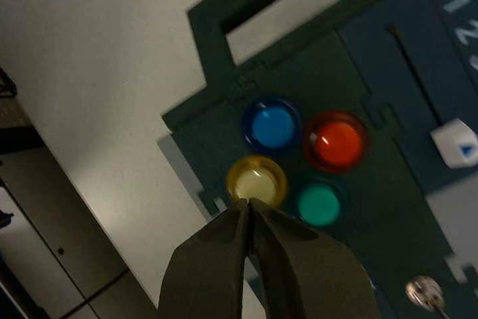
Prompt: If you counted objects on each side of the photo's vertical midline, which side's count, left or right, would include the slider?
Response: right

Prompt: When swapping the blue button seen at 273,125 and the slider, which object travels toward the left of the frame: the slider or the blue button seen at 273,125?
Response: the slider

